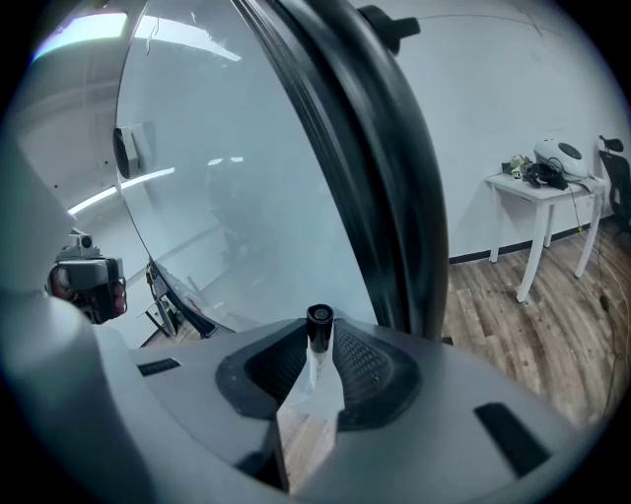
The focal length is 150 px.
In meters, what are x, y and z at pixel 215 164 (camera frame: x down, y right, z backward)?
(-0.060, -0.074, -0.086)

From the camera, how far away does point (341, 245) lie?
8.0cm

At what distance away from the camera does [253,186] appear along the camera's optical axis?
0.083 meters

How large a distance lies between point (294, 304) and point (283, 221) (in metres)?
0.081

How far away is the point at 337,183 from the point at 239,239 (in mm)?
95

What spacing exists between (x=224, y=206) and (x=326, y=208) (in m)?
0.084

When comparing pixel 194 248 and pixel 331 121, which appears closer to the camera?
pixel 331 121

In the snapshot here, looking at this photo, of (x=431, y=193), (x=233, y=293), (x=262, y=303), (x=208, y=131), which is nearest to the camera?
(x=431, y=193)

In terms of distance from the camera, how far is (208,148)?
0.080 m

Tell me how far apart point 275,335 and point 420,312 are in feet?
0.273

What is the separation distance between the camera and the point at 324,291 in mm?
104

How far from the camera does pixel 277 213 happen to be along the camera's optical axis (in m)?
0.086

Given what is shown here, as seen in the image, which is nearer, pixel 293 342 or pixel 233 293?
pixel 293 342

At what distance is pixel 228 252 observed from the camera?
0.133 m

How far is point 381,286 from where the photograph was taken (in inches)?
3.02

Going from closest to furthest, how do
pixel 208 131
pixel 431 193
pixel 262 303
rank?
pixel 431 193 → pixel 208 131 → pixel 262 303

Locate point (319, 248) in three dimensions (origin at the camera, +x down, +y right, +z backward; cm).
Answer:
(0.0, 0.1, -8.8)

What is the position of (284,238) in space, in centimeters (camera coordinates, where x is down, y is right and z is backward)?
(-0.6, -2.2, -9.5)

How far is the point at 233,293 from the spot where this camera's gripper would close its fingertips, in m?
0.134

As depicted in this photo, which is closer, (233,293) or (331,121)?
(331,121)

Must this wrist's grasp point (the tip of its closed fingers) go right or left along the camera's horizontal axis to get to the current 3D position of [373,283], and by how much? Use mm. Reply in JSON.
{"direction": "right", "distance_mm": 37}

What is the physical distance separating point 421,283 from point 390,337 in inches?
1.27

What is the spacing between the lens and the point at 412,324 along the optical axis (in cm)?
9.5

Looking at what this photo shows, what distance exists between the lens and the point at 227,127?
0.222ft

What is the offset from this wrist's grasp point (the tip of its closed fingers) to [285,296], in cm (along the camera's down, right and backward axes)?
(-0.9, -2.3, -2.3)

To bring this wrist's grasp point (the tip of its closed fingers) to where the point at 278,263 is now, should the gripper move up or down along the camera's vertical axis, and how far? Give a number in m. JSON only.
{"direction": "up", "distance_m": 0.042}

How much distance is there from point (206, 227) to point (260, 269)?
75 mm
